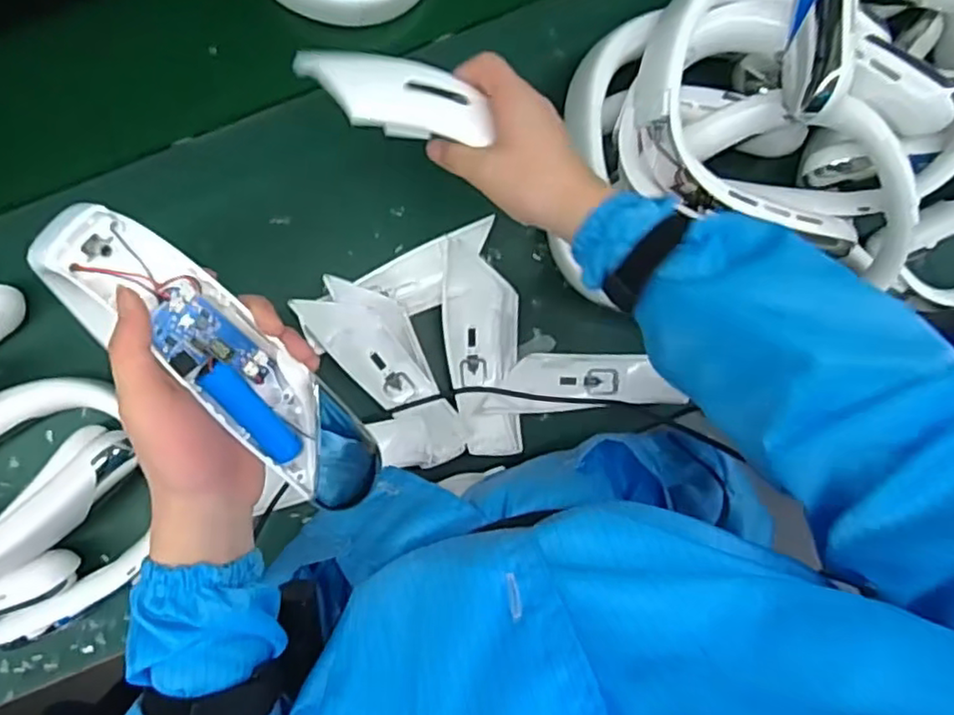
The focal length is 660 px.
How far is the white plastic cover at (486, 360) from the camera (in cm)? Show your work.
Opposite edges: (476, 248), (481, 457)
Actual size ≈ 17.9 cm
Size in pixels = sqrt((481 - 476)^2 + (457 - 248)^2) = 209 px
Depth = focal length * actual size / size in pixels = 660 * 17.9 / 209 = 56.5 cm
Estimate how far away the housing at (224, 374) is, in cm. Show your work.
Opposite edges: (42, 229), (376, 482)
Actual size ≈ 22.7 cm
Size in pixels = sqrt((376 - 42)^2 + (482 - 229)^2) = 419 px
Depth = focal length * actual size / size in pixels = 660 * 22.7 / 419 = 35.8 cm
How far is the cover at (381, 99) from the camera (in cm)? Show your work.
Opposite edges: (295, 74), (485, 101)
Actual size ≈ 12.6 cm
Size in pixels = sqrt((485 - 295)^2 + (101 - 74)^2) = 192 px
Depth = focal length * actual size / size in pixels = 660 * 12.6 / 192 = 43.3 cm
